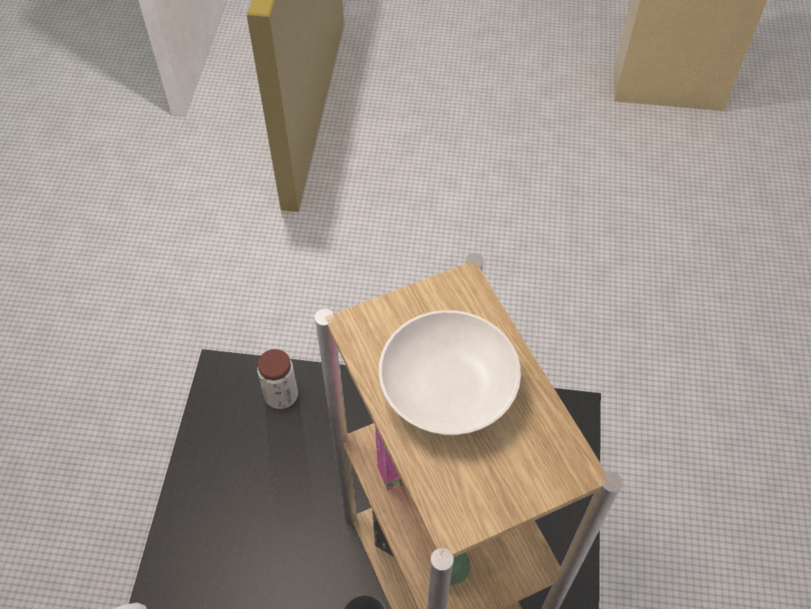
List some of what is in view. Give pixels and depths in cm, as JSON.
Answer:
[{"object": "bowl", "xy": [449, 372], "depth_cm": 99.5}]

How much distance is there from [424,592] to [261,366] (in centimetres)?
56.6

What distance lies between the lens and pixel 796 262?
9.214 feet

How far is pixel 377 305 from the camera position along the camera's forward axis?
104.7 centimetres

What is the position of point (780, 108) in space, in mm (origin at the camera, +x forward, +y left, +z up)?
(3172, -1298, 679)

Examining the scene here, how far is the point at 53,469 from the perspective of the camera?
7.969 ft

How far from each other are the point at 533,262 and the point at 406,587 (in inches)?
58.48

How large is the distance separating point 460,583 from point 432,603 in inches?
8.41

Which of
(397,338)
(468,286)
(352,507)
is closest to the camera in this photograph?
(397,338)

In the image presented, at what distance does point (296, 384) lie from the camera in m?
1.688

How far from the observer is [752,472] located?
7.965 ft

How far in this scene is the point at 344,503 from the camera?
1489mm

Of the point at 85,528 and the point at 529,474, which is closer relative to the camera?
the point at 529,474

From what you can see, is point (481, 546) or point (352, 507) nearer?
point (481, 546)

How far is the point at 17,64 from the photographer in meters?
3.285

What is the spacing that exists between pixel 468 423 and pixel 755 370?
188.9 cm

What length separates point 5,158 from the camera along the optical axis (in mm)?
3035

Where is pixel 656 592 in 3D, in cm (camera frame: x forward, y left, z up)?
(225.2, -61.6, -70.8)
